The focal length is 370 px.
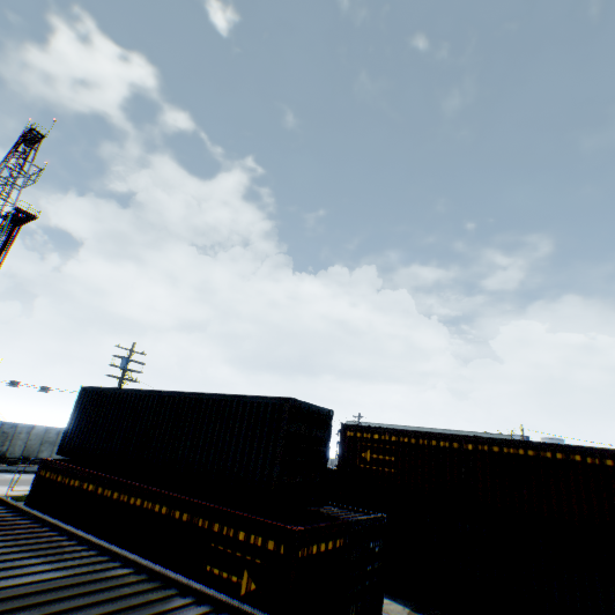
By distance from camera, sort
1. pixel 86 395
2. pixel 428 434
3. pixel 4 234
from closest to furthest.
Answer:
pixel 428 434, pixel 86 395, pixel 4 234

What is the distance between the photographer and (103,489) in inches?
497

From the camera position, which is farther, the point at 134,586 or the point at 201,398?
the point at 201,398

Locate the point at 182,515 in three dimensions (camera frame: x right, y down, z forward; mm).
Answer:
(-3390, 5662, 10456)

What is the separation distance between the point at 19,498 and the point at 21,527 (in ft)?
68.6

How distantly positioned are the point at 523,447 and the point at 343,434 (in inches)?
304

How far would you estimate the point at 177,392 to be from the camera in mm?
14205

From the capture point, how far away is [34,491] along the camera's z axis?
14653mm

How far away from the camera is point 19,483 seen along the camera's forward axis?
27.3m

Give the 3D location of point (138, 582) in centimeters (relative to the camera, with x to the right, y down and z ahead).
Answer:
(-212, 346, 488)

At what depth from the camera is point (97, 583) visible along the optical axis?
465 cm

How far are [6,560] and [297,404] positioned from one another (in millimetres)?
7489

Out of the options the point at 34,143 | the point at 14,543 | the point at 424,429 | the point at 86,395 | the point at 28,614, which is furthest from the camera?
the point at 424,429

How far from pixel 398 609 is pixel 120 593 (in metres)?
12.4

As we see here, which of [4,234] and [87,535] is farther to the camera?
[4,234]

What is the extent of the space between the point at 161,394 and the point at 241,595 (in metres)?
7.92

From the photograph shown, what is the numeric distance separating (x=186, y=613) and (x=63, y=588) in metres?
1.50

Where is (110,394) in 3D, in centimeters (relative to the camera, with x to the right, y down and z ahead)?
(-852, 380, 1653)

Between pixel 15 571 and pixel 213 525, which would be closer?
pixel 15 571

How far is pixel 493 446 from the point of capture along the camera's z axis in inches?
581

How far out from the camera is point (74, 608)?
4.01 meters

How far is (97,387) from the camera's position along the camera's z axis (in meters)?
17.2

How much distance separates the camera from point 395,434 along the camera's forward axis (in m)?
17.0
